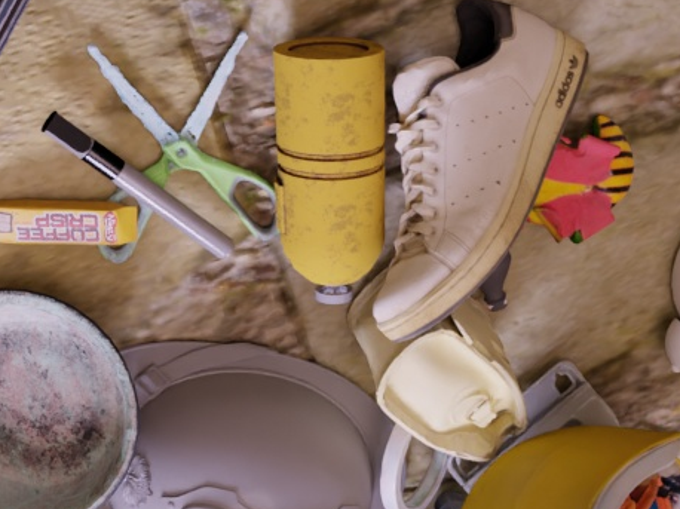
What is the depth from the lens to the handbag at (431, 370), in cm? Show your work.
Edges: (383, 274), (460, 458)
Real span across the line of sight ≈ 13.7 cm
Span in the image = sqrt((460 - 383)^2 + (458 - 274)^2) = 199 px
Focal length ≈ 1360 px
Depth = focal length * real span / span in the image = 1360 * 13.7 / 199 = 93.6 cm
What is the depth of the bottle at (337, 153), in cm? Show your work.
Edges: (328, 36), (328, 304)
Real span across the line of sight ≈ 17.2 cm
Span in the image = 304 - 36 = 268 px
Depth = focal length * real span / span in the image = 1360 * 17.2 / 268 = 87.3 cm
